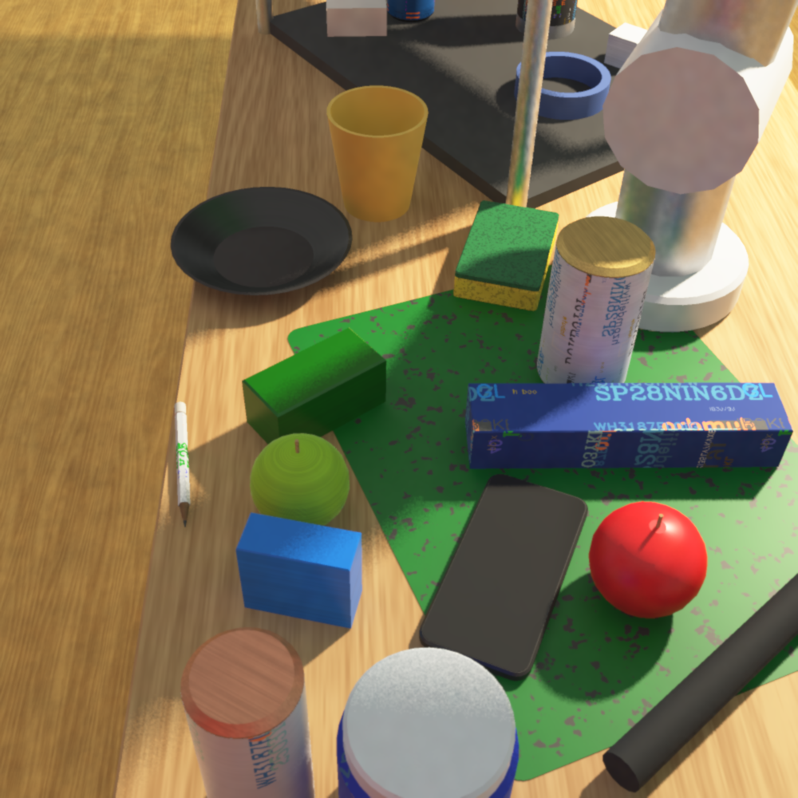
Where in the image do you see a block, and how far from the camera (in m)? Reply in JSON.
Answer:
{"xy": [316, 389], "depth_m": 0.694}

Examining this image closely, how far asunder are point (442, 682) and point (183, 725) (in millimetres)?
173

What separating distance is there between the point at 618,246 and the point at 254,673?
0.386 m

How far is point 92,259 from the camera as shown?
6.767 ft

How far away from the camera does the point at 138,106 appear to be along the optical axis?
2487mm

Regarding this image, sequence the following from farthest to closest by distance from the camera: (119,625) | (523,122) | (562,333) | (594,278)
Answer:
1. (119,625)
2. (523,122)
3. (562,333)
4. (594,278)

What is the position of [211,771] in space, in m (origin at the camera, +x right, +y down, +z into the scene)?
(-0.084, 0.166, 0.460)

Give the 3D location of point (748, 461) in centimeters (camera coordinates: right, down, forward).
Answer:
(23.9, 4.3, 70.6)

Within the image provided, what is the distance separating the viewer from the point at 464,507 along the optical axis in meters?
0.681

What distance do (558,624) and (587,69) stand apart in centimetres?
64.2

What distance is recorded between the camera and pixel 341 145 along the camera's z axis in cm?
85.5

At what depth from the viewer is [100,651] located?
4.724ft

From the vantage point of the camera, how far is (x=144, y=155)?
2336mm

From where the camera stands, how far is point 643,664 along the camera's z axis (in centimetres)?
60.1

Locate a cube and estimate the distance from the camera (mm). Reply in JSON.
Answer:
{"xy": [622, 44], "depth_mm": 1064}

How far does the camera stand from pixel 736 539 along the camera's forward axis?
2.186ft

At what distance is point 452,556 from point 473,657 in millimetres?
72

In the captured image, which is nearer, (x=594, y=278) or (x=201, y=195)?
(x=594, y=278)

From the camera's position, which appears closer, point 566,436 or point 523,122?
point 566,436
